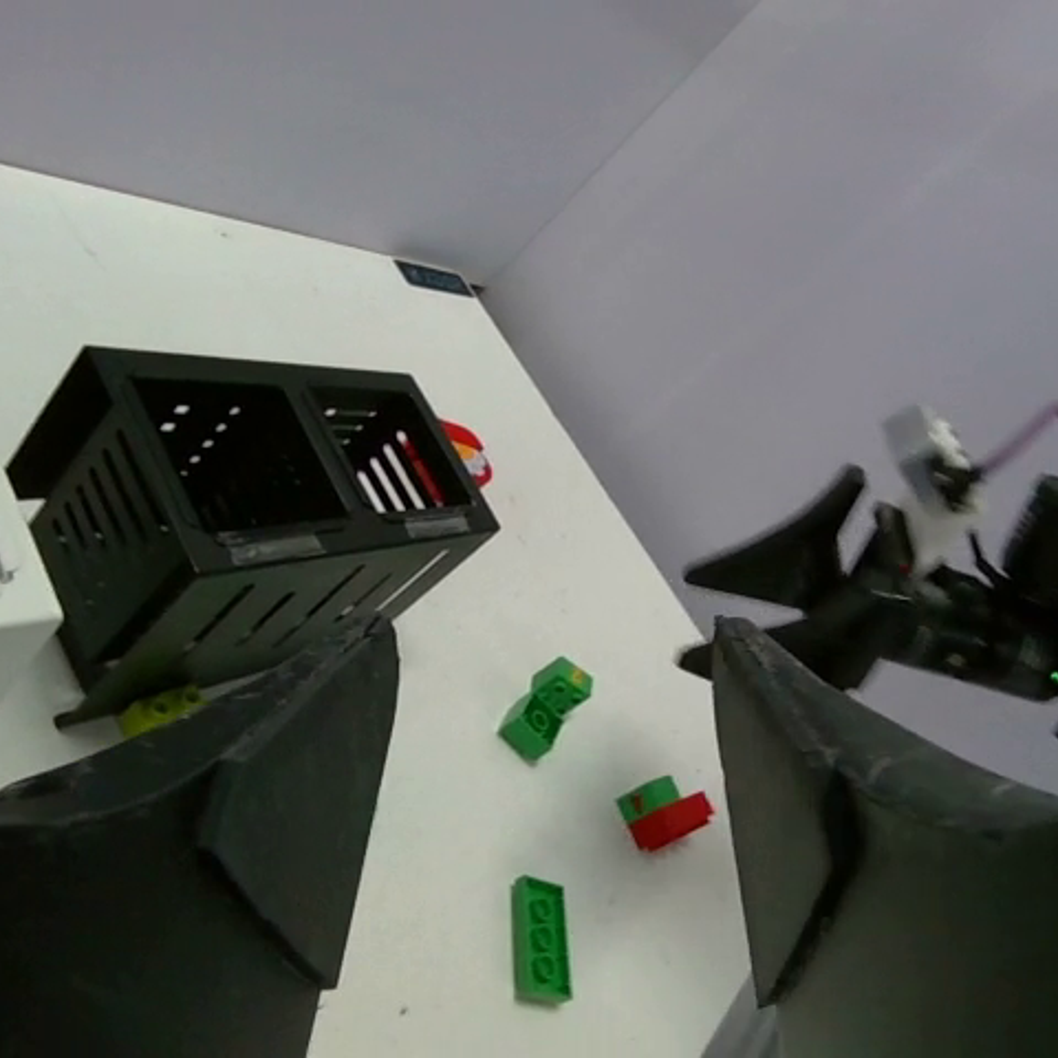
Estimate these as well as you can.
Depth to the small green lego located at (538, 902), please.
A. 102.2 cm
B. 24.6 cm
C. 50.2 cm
C
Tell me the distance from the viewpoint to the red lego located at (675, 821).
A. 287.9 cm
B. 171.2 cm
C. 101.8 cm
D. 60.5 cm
D
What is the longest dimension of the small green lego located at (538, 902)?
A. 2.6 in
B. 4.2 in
A
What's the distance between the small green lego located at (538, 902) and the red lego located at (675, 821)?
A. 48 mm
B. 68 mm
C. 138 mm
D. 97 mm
C
